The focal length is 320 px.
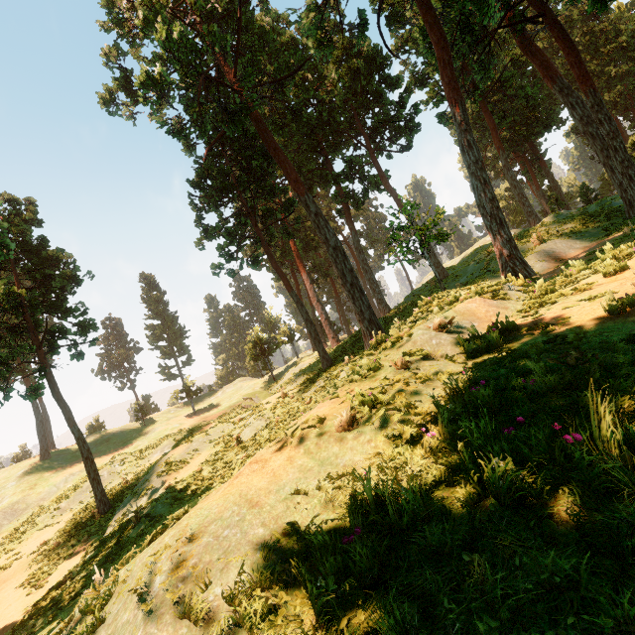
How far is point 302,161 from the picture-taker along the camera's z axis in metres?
34.3

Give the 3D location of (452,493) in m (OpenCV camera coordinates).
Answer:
(1.08, 1.41, 2.54)

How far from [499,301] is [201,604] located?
9.04m

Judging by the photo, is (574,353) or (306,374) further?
(306,374)

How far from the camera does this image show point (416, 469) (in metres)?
3.03

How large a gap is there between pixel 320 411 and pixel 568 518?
141 inches

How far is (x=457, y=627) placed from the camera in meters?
1.66

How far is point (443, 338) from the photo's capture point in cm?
606

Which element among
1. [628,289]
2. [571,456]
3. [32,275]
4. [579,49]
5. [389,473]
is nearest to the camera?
[571,456]

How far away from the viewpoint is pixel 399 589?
6.18 ft

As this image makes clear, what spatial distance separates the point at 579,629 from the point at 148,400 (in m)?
75.2

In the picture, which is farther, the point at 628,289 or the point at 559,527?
the point at 628,289

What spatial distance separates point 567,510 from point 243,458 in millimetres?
14900

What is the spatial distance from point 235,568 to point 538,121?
178 ft

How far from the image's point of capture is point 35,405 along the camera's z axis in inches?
1550

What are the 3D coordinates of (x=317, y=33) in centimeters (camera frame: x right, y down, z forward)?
(-2, -1374, 1534)

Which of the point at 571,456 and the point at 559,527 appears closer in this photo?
the point at 559,527

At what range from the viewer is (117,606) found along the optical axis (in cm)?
289

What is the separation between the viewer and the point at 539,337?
15.9 feet

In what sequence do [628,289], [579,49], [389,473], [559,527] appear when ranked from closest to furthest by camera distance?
[559,527] → [389,473] → [628,289] → [579,49]

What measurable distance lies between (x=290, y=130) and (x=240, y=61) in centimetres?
806

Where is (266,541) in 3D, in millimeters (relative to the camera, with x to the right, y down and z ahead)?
(-460, 2012, 2855)

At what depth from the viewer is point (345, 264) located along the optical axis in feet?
64.0
